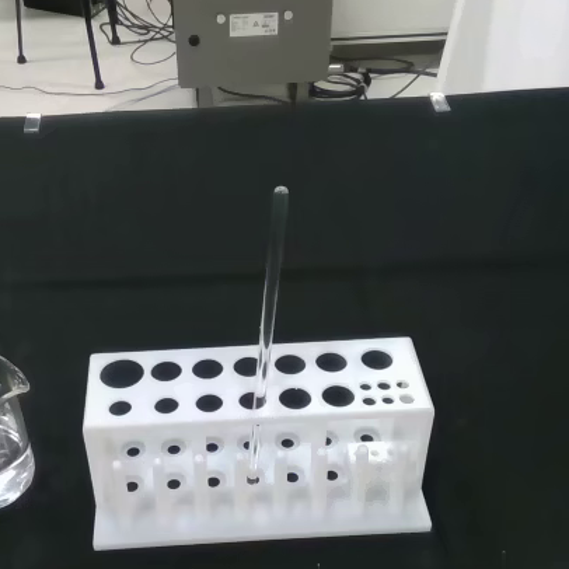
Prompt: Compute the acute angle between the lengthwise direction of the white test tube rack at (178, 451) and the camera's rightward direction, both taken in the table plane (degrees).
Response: 6

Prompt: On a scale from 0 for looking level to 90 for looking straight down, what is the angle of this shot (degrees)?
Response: 39

